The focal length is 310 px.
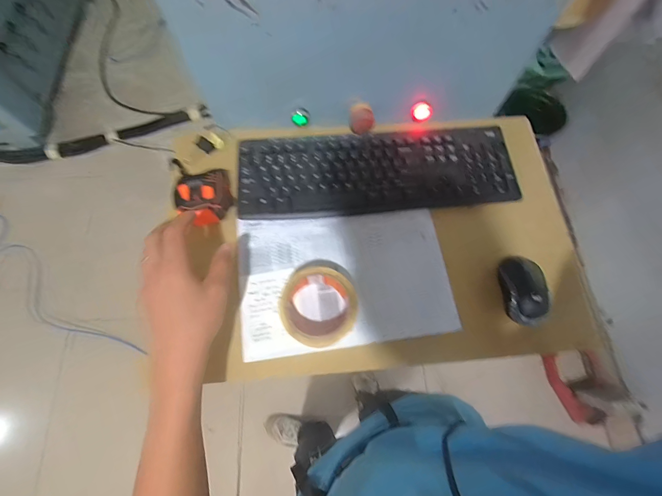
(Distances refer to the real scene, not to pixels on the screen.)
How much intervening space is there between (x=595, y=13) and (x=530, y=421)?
1.492 meters

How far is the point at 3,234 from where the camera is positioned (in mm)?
1559

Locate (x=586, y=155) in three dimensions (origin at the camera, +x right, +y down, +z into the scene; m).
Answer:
(1.157, -0.421, 1.399)

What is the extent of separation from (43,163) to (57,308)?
0.840 m

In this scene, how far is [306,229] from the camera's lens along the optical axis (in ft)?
1.526

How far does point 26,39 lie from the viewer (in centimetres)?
170.9

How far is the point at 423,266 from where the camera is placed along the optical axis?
452 mm

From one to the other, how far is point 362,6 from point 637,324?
6.500 feet

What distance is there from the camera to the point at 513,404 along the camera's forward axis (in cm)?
136.7

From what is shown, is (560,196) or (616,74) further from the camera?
(560,196)

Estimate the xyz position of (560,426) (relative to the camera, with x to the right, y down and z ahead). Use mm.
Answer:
(981, 765, 1321)

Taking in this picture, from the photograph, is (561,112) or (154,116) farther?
(154,116)

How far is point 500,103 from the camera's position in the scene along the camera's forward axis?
1.770ft

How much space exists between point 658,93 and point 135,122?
7.945ft

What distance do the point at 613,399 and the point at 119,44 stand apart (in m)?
3.402

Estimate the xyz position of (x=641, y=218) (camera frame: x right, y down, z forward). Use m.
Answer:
(1.313, -0.126, 1.305)

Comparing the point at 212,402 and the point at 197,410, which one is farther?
the point at 212,402

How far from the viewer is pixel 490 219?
18.86 inches

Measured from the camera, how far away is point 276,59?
1.388ft

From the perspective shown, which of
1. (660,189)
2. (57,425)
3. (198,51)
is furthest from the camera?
(57,425)

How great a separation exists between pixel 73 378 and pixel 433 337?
5.943 ft

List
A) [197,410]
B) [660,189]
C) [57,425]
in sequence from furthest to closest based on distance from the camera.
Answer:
[57,425] > [660,189] > [197,410]

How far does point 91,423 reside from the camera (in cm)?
151.2
